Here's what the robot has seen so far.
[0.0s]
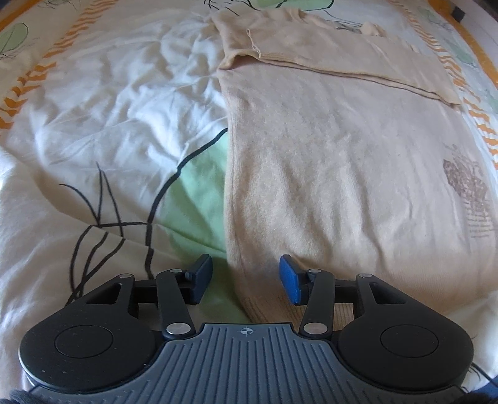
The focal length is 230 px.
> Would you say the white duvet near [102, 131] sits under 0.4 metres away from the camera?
Yes
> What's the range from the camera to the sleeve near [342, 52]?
0.244 metres
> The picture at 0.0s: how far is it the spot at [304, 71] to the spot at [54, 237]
0.284 metres
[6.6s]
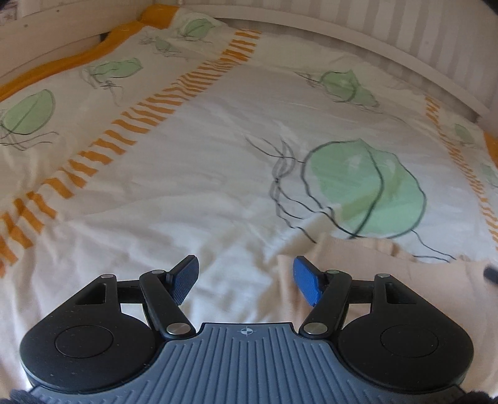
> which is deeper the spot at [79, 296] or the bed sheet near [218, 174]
The bed sheet near [218, 174]
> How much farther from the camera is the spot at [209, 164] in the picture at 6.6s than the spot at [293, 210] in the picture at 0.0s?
0.160 metres
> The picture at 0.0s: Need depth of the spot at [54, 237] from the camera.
0.090 metres
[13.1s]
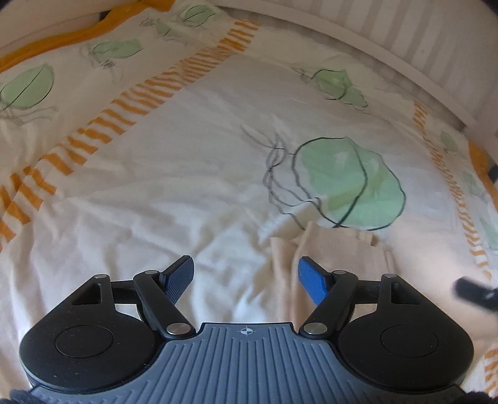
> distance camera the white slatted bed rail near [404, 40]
0.687 metres
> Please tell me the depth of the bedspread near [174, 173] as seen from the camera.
0.293 metres
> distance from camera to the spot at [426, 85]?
0.770 metres
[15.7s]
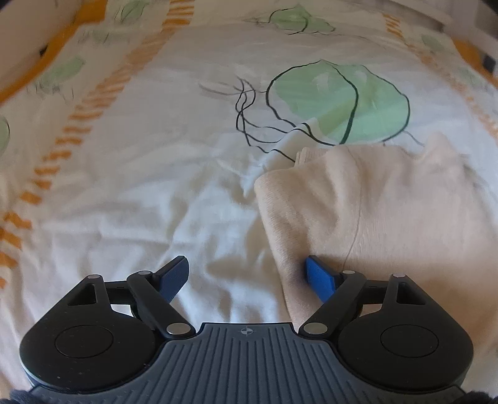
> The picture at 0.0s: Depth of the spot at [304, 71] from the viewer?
0.233 metres
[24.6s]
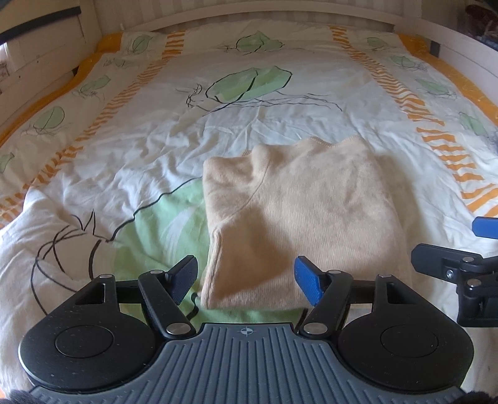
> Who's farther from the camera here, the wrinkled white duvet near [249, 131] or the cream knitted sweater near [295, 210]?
The wrinkled white duvet
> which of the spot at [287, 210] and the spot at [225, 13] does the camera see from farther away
The spot at [225, 13]
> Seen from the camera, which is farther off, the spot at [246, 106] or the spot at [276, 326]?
The spot at [246, 106]
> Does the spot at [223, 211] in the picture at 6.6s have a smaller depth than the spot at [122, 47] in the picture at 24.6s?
Yes
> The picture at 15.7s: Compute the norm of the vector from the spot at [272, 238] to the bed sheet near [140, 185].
0.143 metres
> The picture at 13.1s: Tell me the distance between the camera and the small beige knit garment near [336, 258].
0.264 metres
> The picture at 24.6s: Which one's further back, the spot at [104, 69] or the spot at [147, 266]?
The spot at [104, 69]
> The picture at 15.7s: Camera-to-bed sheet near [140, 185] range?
0.215 metres
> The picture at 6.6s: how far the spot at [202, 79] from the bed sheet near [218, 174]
0.391 metres
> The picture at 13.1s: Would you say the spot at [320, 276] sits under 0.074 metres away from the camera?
No
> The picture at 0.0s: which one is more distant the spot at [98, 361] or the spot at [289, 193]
The spot at [289, 193]
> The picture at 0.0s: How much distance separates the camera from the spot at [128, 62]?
0.227 metres
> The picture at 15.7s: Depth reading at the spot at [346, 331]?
0.057 metres
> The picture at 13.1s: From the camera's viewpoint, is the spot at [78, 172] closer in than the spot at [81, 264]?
No
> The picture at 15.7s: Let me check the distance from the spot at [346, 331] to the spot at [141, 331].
0.061 metres
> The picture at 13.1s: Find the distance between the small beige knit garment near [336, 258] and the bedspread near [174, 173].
0.232 metres
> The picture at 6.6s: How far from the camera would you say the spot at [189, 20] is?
0.719 metres
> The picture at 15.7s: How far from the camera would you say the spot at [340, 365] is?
0.044 metres
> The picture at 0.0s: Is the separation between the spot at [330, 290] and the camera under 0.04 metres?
No
